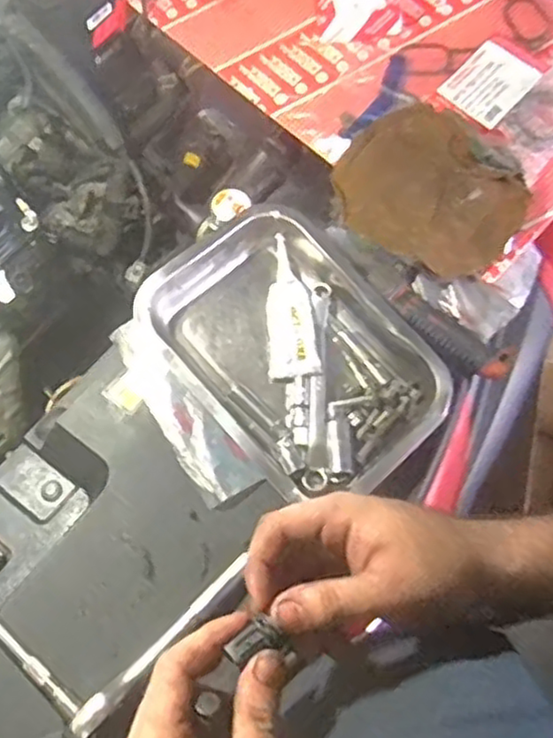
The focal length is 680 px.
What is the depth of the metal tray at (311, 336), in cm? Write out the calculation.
Opposite edges: (170, 259), (380, 484)
Physical size ~ 27.1 cm
Apparent size = sqrt((380 - 170)**2 + (484 - 259)**2) = 308 px
Distance = focal length * physical size / apparent size = 680 * 27.1 / 308 = 59.8 cm
